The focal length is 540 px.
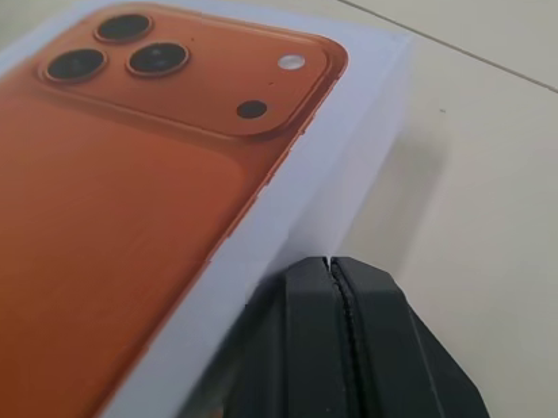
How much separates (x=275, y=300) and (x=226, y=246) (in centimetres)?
1.3

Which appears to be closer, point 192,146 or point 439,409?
point 439,409

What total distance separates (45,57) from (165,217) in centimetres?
6.7

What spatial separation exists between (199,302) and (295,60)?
0.211 ft

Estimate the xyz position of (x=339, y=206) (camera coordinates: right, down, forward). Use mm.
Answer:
(12, 0, 107)

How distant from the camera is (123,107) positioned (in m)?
0.11

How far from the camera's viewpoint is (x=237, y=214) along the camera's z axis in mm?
89

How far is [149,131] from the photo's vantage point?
10.7 centimetres

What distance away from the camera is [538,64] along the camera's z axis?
21.1 centimetres

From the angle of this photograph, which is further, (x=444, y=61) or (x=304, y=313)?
(x=444, y=61)

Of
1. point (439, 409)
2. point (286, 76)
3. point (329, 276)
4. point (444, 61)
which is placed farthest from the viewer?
point (444, 61)

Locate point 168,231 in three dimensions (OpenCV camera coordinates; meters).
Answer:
(-0.018, 0.004, 0.087)

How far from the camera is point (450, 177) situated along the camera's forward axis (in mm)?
166

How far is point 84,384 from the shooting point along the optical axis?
0.07 meters

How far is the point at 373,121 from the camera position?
0.11m

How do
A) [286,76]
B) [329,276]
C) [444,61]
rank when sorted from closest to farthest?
[329,276], [286,76], [444,61]

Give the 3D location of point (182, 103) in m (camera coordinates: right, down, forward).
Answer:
(-0.020, -0.022, 0.113)

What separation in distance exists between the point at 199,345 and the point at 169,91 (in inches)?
2.48

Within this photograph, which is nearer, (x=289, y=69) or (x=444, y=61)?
(x=289, y=69)

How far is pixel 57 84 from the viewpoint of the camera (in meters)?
0.12

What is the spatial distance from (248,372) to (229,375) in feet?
0.05

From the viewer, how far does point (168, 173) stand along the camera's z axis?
98 mm
